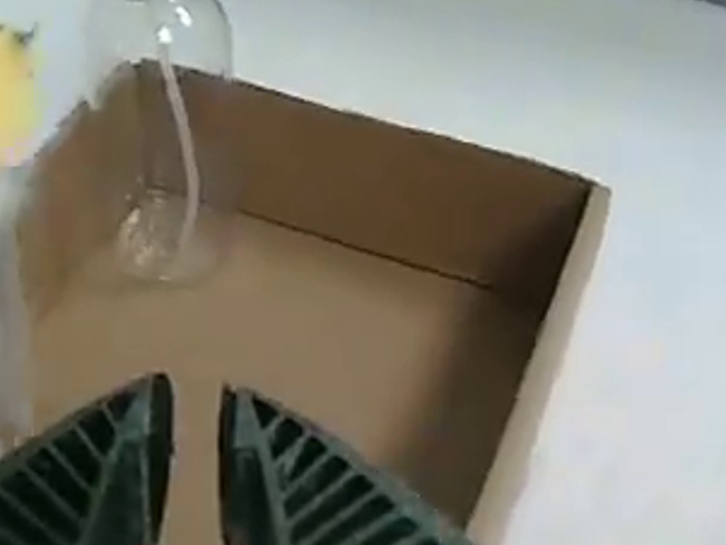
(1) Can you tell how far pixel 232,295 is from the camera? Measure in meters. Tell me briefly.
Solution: From the viewpoint of this photo, pixel 232,295 is 0.352 m away.
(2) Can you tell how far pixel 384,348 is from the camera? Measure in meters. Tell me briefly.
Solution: From the viewpoint of this photo, pixel 384,348 is 0.341 m away.
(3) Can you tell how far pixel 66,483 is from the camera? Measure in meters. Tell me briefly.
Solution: From the viewpoint of this photo, pixel 66,483 is 0.113 m away.
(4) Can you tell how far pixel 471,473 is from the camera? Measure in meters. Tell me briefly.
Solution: From the viewpoint of this photo, pixel 471,473 is 0.312 m away.
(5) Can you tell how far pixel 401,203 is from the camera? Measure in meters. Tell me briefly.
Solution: From the viewpoint of this photo, pixel 401,203 is 0.347 m away.
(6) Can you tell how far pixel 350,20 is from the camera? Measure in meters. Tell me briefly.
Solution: From the viewpoint of this photo, pixel 350,20 is 0.475 m away.
